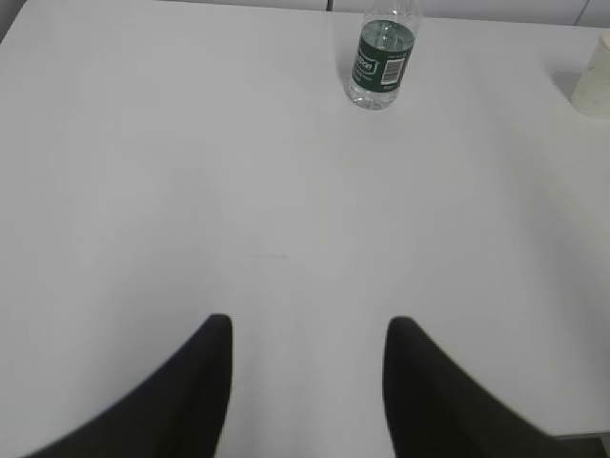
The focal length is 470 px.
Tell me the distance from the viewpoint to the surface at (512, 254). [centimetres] Its depth is about 42.9 cm.
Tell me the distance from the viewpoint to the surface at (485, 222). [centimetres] Its depth is about 45.0 cm.
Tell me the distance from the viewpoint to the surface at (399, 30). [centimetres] Its depth is about 47.1 cm.
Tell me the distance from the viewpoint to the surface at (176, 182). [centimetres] Its depth is about 44.7 cm.
